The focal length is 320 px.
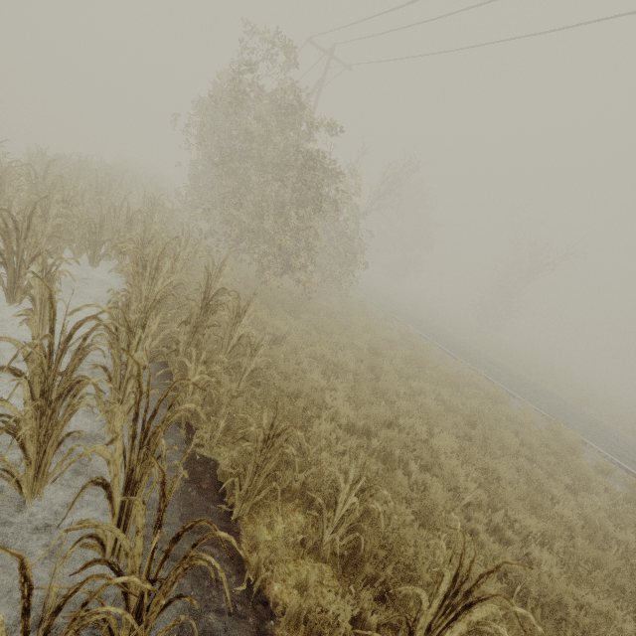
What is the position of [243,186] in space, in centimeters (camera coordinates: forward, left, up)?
(1152, 268, 477)

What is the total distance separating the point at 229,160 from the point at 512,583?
12.5 metres

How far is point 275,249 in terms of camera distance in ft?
35.7

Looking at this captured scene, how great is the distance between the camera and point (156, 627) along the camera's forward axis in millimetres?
2404

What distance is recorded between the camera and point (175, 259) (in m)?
6.50

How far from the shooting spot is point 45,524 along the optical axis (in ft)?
9.01

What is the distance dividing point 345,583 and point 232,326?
352 centimetres

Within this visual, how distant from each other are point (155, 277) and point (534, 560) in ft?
22.0

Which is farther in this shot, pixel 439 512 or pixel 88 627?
pixel 439 512

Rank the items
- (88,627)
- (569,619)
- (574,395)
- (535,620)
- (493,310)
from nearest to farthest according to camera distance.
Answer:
(535,620) → (88,627) → (569,619) → (574,395) → (493,310)

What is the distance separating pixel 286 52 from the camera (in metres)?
10.6

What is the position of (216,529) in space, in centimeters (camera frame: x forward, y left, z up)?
(171, 55, -114)

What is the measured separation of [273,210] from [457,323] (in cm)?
2730

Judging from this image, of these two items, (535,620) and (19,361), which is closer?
(535,620)

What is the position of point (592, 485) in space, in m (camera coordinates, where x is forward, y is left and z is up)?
(7.25, -6.27, -3.82)

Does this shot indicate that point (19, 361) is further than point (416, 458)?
No

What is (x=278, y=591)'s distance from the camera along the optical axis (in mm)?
2900

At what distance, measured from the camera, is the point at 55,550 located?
260 centimetres

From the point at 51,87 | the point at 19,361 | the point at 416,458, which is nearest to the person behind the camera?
the point at 19,361

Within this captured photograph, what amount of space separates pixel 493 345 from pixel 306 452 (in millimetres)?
27969

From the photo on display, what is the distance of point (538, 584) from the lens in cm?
381
